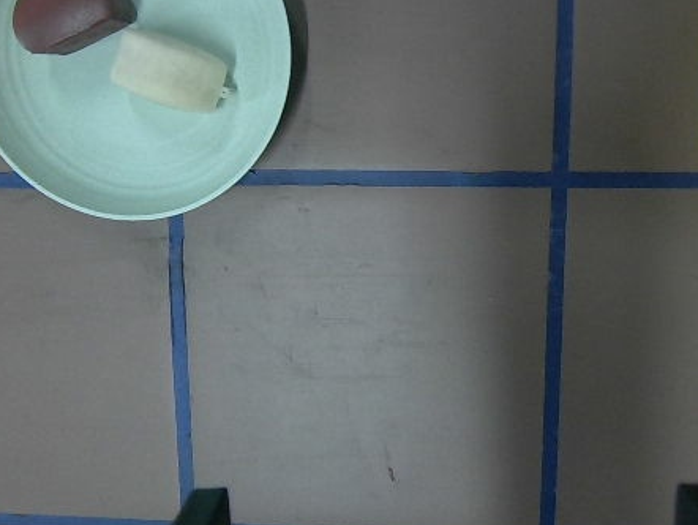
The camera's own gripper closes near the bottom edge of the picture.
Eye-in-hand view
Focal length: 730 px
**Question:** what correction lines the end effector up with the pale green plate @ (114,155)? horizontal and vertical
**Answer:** Left 187 millimeters, up 79 millimeters

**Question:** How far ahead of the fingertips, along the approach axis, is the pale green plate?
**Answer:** About 309 millimeters

